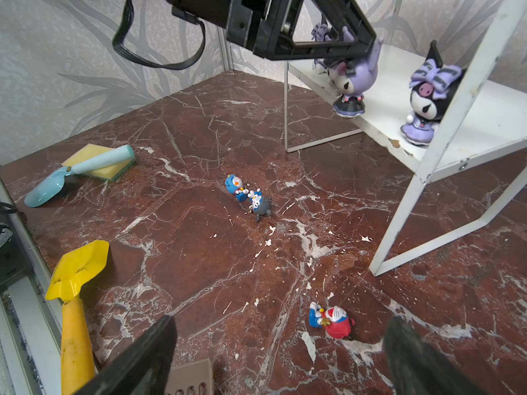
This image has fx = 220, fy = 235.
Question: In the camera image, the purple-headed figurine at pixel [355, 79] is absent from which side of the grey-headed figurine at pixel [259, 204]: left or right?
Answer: left

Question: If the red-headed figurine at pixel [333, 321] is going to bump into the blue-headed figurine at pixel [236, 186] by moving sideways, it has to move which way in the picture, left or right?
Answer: left

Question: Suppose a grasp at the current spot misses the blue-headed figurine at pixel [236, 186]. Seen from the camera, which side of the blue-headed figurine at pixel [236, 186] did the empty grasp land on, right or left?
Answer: right

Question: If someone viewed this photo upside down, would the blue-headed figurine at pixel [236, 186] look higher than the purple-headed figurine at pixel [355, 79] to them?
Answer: yes

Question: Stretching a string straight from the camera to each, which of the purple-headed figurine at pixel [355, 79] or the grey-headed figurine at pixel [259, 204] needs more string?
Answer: the grey-headed figurine

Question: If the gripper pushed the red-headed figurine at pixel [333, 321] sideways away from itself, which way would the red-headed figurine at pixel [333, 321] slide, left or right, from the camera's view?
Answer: right

